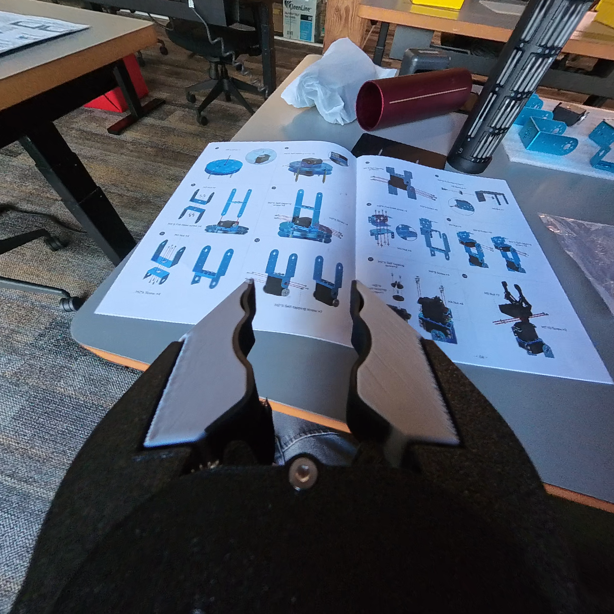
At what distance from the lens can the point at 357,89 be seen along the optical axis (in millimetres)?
398

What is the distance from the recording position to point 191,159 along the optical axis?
5.407 feet

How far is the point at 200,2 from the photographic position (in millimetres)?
1061

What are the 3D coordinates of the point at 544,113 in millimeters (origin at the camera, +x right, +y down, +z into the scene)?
(401, -328, 436)

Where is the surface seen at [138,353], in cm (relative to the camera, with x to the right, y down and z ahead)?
(-12.4, 3.5, 19.0)

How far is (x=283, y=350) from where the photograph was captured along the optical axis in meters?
0.20

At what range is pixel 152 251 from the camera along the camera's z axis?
0.24m

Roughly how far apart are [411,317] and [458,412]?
6.41 inches

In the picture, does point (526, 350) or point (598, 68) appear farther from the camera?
point (598, 68)

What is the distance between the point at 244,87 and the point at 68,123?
1262mm

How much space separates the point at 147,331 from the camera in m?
0.20

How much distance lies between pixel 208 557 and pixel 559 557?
0.195ft

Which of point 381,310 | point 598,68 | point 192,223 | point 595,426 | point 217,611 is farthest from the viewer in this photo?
point 598,68

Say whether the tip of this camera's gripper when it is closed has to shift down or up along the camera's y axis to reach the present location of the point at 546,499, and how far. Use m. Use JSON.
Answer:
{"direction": "down", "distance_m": 0.054}

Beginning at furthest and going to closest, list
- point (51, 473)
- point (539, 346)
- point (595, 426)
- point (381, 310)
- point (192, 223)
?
point (51, 473) → point (192, 223) → point (539, 346) → point (595, 426) → point (381, 310)

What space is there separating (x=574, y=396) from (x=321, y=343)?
0.20m

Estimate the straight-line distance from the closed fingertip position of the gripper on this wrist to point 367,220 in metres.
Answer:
0.17

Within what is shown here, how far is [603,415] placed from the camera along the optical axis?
0.19 meters

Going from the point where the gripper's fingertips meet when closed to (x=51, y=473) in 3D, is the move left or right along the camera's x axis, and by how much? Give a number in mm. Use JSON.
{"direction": "left", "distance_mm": 748}

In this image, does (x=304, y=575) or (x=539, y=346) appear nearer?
(x=304, y=575)

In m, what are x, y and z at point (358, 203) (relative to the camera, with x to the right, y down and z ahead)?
(0.060, -0.119, 0.296)

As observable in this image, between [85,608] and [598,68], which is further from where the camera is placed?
[598,68]

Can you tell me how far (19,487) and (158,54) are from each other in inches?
143.32

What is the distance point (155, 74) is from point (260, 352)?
10.825 feet

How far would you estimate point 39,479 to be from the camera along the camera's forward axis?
744 mm

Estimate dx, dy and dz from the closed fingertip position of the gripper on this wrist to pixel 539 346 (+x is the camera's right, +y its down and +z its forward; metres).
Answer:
(0.198, 0.048, 0.067)

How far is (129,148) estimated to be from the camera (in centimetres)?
166.8
